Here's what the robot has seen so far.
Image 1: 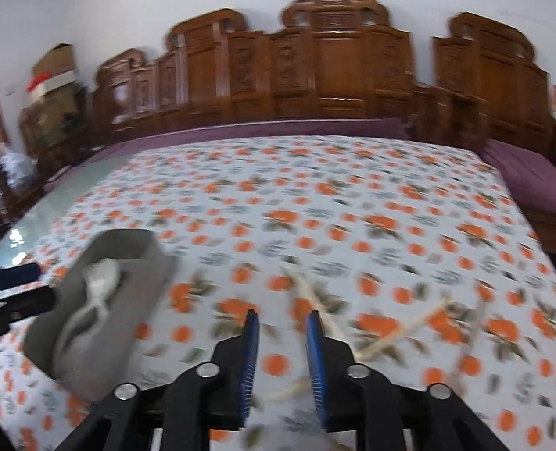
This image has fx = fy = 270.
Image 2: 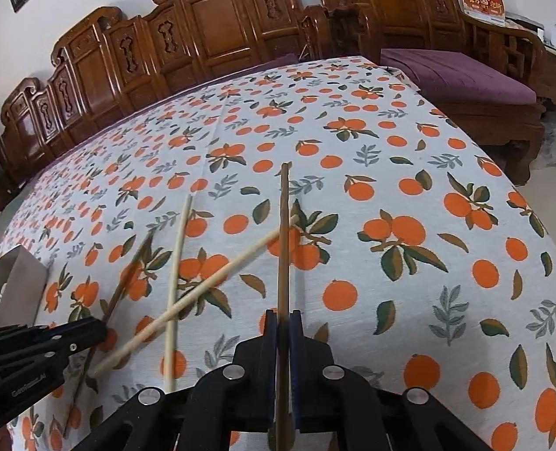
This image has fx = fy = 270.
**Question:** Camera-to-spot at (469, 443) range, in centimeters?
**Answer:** 4 cm

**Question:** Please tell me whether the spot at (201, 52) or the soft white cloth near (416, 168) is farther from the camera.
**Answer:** The spot at (201, 52)

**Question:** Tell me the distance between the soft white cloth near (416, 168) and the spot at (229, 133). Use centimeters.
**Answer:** 24 cm

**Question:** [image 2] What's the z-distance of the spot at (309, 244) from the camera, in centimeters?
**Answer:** 19 cm

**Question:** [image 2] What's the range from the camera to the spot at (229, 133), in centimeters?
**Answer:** 34 cm

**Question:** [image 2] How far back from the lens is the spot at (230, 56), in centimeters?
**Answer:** 103 cm

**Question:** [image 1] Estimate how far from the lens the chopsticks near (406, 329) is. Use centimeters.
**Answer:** 22 cm

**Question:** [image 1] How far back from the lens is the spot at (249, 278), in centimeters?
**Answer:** 30 cm

